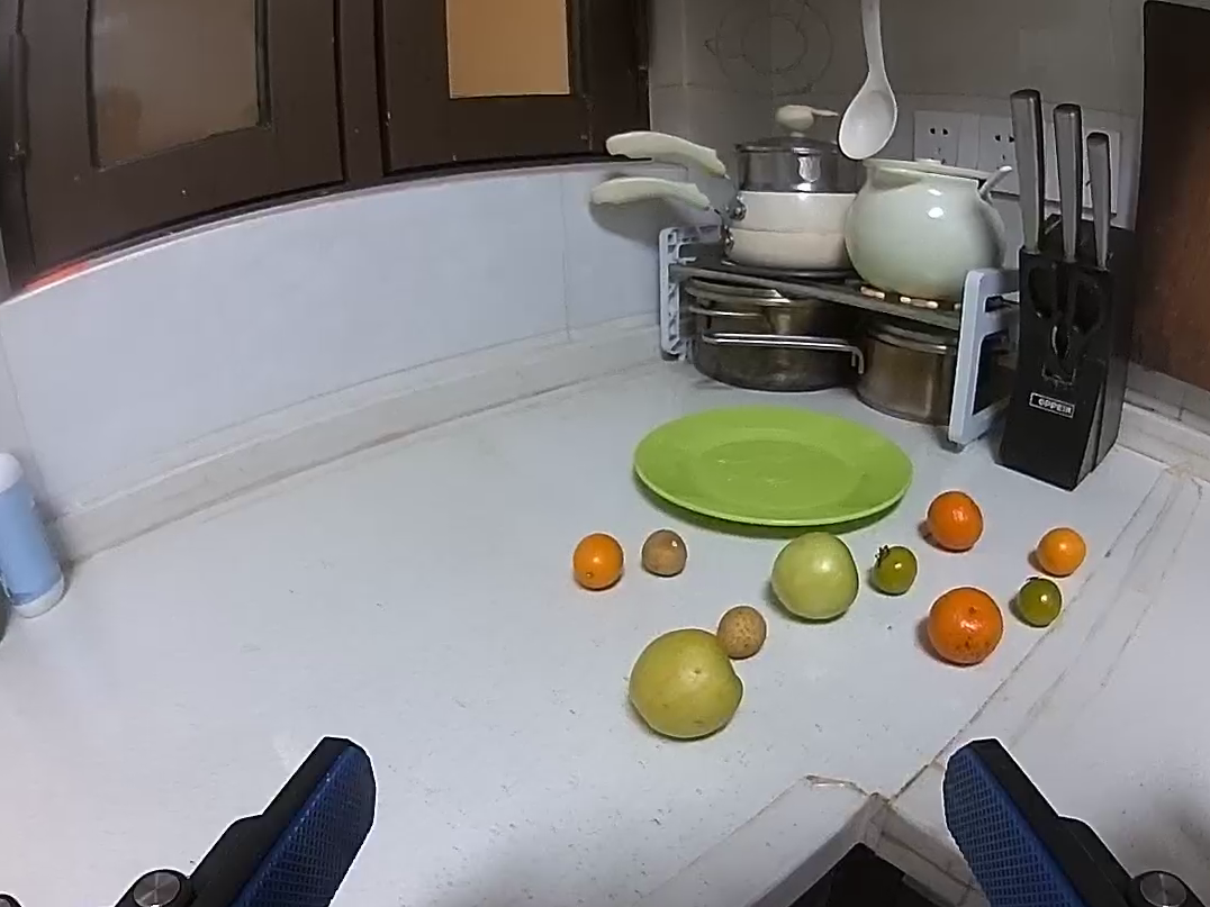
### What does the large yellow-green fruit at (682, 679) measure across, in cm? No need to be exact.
5 cm.

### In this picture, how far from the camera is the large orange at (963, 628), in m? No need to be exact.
0.34 m.

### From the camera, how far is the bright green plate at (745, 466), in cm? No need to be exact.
56 cm.

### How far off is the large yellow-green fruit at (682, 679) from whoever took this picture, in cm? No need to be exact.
30 cm.

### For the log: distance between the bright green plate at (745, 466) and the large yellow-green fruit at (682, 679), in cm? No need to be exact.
30 cm.

